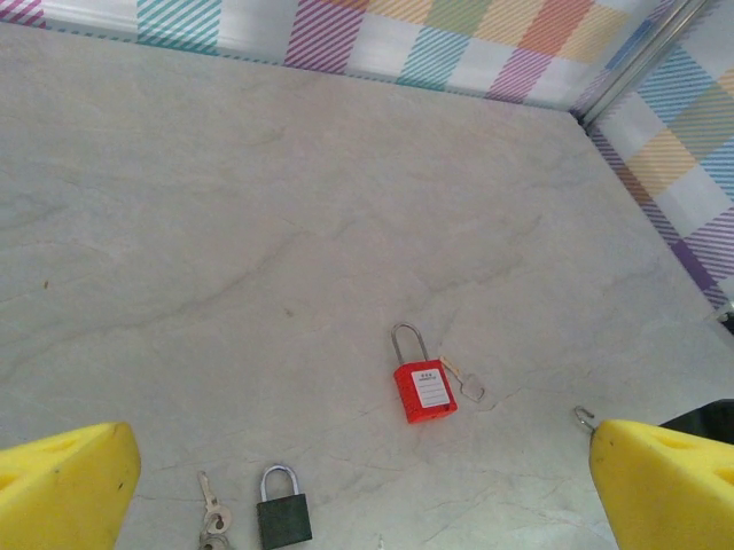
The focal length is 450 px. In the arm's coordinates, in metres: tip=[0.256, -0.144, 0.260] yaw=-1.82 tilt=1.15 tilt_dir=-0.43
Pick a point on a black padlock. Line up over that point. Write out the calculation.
Black padlock: pixel (283, 518)
Going straight down, the gripper lands: below the picture
Error right in the picture: about 0.037 m
Error up in the picture: about 0.025 m
Picture right, in the arm's axes = (cos(yaw), sin(yaw)) = (cos(-1.82), sin(-1.82)) = (-0.247, -0.969)
Picture up, in the arm's axes = (-sin(yaw), cos(yaw)) = (0.969, -0.247)
Move = error right * picture right + error up * picture up = 0.037 * (-0.247, -0.969) + 0.025 * (0.969, -0.247) = (0.015, -0.042) m
Target = tip + move = (0.256, -0.144) + (0.015, -0.042) = (0.271, -0.186) m
Distance to move = sqrt(0.015^2 + (-0.042)^2) = 0.045 m
Lined up already (within 0.02 m)? 0.045 >= 0.02, so no
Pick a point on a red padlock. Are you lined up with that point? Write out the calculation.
Red padlock: pixel (423, 391)
Going straight down, the gripper lands: below the picture
Error right in the picture: about 0.141 m
Error up in the picture: about 0.120 m
Picture right, in the arm's axes = (cos(yaw), sin(yaw)) = (cos(-1.82), sin(-1.82)) = (-0.247, -0.969)
Picture up, in the arm's axes = (-sin(yaw), cos(yaw)) = (0.969, -0.247)
Move = error right * picture right + error up * picture up = 0.141 * (-0.247, -0.969) + 0.120 * (0.969, -0.247) = (0.081, -0.166) m
Target = tip + move = (0.256, -0.144) + (0.081, -0.166) = (0.337, -0.310) m
Distance to move = sqrt(0.081^2 + (-0.166)^2) = 0.185 m
Lined up (within 0.02 m)? 0.185 >= 0.02, so no
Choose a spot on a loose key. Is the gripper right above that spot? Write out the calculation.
Loose key: pixel (465, 380)
Going straight down, the gripper lands: below the picture
Error right in the picture: about 0.195 m
Error up in the picture: about 0.147 m
Picture right, in the arm's axes = (cos(yaw), sin(yaw)) = (cos(-1.82), sin(-1.82)) = (-0.247, -0.969)
Picture up, in the arm's axes = (-sin(yaw), cos(yaw)) = (0.969, -0.247)
Move = error right * picture right + error up * picture up = 0.195 * (-0.247, -0.969) + 0.147 * (0.969, -0.247) = (0.094, -0.225) m
Target = tip + move = (0.256, -0.144) + (0.094, -0.225) = (0.350, -0.369) m
Distance to move = sqrt(0.094^2 + (-0.225)^2) = 0.244 m
Lined up (within 0.02 m)? 0.244 >= 0.02, so no
